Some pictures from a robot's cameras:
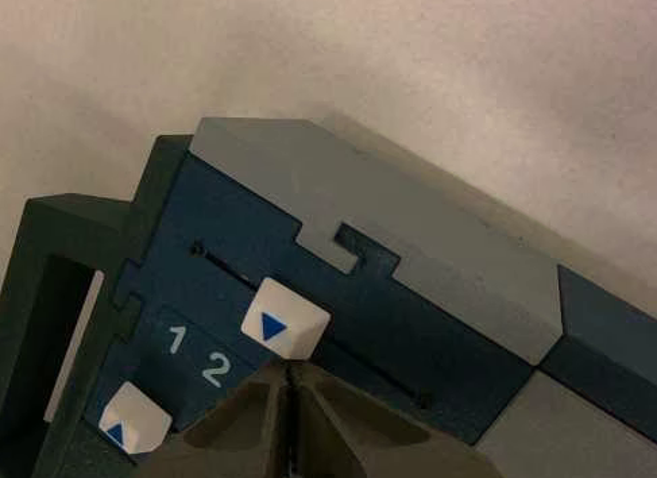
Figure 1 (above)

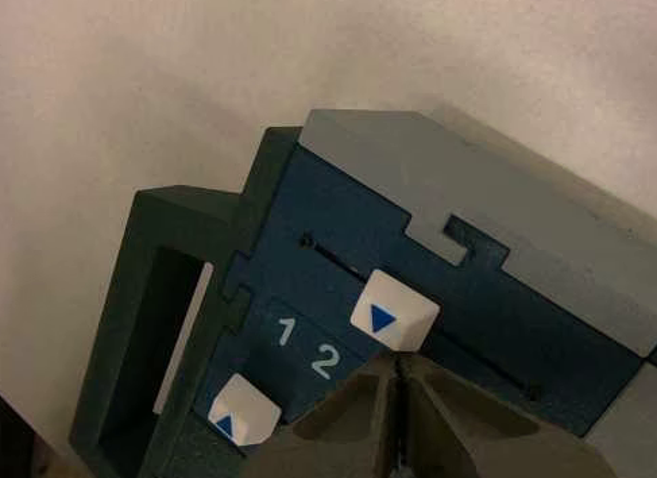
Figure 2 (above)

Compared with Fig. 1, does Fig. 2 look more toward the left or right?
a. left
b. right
a. left

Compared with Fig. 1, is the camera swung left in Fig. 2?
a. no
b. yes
b. yes

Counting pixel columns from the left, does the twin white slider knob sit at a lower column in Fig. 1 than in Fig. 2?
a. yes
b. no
a. yes

